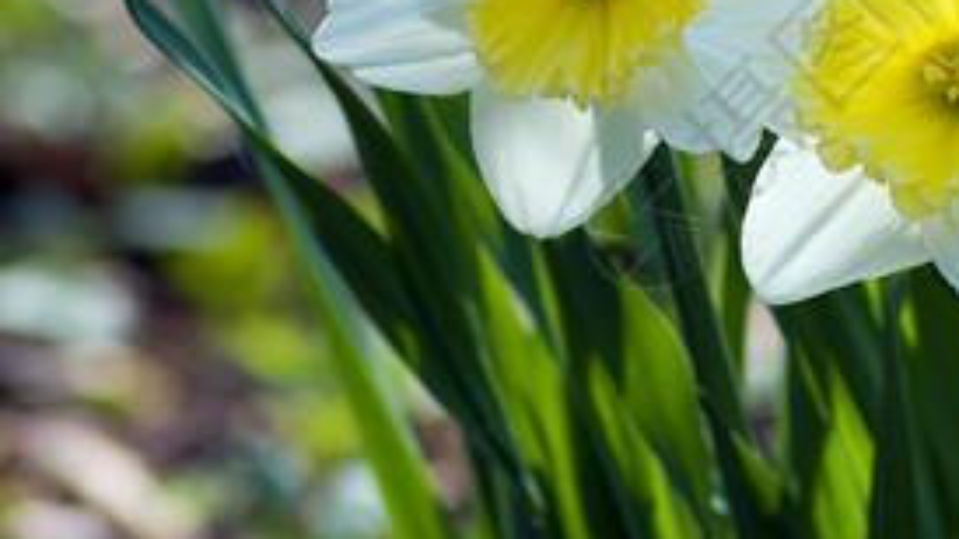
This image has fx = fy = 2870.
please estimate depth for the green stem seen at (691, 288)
52.3 centimeters.
